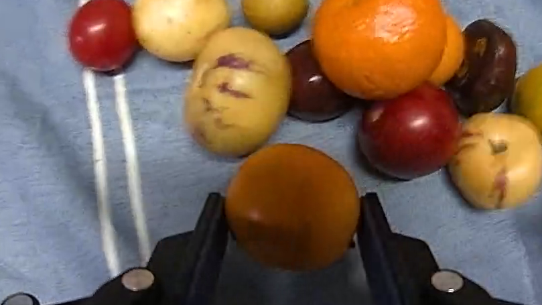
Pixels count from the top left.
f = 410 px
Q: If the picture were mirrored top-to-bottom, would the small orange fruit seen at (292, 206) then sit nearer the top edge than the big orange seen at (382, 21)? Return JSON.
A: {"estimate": "yes"}
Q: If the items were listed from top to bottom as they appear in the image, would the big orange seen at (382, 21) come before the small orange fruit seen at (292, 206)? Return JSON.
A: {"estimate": "yes"}
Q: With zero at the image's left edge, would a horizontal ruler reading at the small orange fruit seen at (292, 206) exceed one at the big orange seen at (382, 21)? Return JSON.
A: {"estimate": "no"}
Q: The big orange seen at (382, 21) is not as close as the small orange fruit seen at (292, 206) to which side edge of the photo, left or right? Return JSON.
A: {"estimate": "left"}
